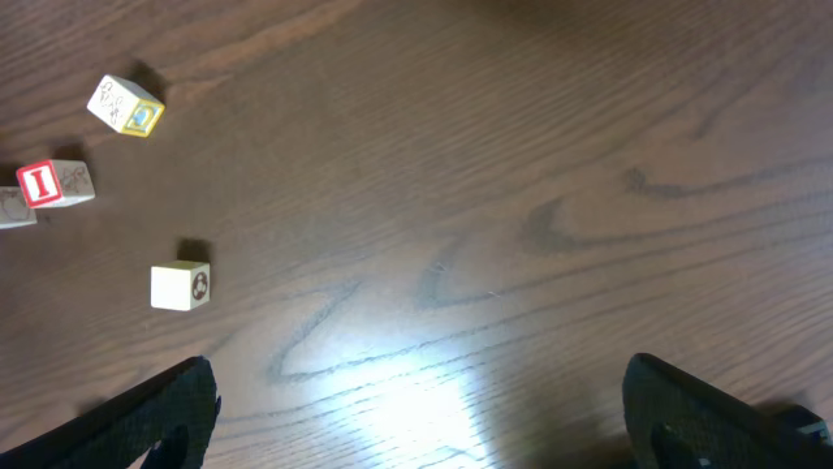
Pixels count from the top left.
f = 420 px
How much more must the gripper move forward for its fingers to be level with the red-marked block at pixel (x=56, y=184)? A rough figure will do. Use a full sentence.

The approach-axis offset between the TCP and the red-marked block at pixel (x=56, y=184) is 22 centimeters.

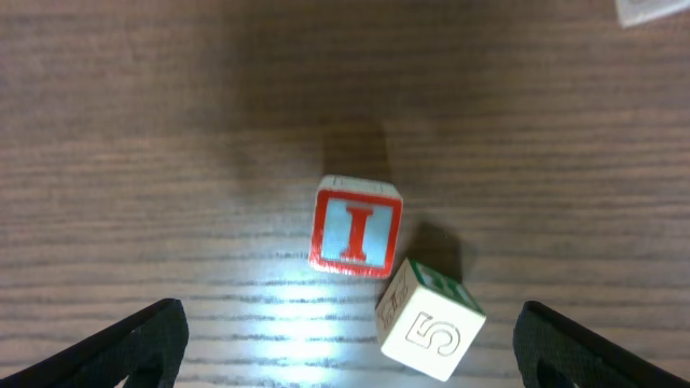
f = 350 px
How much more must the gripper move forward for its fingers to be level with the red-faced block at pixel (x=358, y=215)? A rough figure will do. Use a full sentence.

The approach-axis offset between the TCP and the red-faced block at pixel (x=358, y=215) is 4 centimeters.

